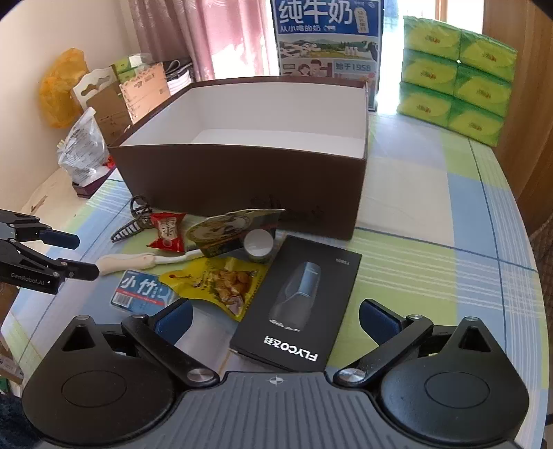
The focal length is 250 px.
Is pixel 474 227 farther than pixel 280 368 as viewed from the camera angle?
Yes

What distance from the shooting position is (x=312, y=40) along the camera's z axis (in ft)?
1.333

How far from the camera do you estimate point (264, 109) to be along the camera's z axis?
44.6 cm

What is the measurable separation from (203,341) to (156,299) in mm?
64

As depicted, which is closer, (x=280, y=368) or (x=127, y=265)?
(x=280, y=368)

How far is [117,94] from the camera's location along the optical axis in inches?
34.38

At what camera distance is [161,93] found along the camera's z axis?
1158 mm

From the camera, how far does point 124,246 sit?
335 mm

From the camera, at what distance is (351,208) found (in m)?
0.260

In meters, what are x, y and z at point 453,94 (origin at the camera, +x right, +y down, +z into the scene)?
(0.382, -0.310, 0.394)

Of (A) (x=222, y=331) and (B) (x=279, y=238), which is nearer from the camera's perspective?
(A) (x=222, y=331)

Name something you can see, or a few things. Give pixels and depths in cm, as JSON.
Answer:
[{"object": "cream toothbrush", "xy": [131, 261], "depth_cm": 29.7}, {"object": "black FLYCO box", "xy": [300, 301], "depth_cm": 21.4}, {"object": "white cap", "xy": [257, 242], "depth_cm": 27.2}, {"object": "green card packet", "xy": [224, 228], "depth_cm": 24.2}, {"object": "yellow snack packet", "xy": [221, 280], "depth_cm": 26.4}, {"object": "brown open box", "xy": [242, 180], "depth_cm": 27.5}]

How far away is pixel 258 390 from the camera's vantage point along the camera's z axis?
5.2 cm

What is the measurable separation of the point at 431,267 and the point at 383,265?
6.2cm

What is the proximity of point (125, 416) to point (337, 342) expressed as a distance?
22.0 centimetres

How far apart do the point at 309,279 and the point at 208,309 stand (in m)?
0.115

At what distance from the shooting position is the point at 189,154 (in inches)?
10.43

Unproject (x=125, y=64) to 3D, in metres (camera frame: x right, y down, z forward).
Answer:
(-0.828, -0.963, 0.999)
